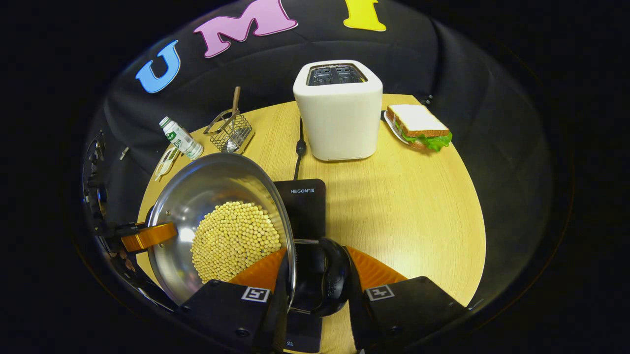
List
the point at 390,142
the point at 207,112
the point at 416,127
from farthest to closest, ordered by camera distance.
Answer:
the point at 207,112 > the point at 390,142 > the point at 416,127

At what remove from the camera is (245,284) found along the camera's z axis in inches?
2.62

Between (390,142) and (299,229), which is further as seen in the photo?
(390,142)

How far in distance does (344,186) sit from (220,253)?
21.6 centimetres

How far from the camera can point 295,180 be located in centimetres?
23.7

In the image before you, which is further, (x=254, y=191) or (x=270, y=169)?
(x=270, y=169)

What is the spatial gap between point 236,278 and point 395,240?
0.196m

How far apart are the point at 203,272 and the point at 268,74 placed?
0.655 meters

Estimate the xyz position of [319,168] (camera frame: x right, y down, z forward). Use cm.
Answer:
(0.5, -2.4, 27.5)

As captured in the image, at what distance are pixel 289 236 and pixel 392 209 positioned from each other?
6.58 inches

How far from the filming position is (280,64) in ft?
1.309

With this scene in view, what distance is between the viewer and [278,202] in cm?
11.9

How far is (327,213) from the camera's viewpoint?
22.7 centimetres

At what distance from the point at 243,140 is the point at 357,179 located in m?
0.273

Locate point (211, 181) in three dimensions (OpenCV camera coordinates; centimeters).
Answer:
(-14.7, 0.0, 18.6)

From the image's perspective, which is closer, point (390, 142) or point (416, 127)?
point (416, 127)

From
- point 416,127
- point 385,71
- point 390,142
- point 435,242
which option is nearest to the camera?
point 435,242

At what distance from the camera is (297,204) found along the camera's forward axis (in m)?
0.212

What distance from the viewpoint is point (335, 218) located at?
0.722 feet

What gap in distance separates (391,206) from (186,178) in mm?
306

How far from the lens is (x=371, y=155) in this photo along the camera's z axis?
0.888 feet

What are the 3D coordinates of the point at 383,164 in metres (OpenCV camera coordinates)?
(0.116, -0.032, 0.255)

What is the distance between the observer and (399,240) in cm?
18.2
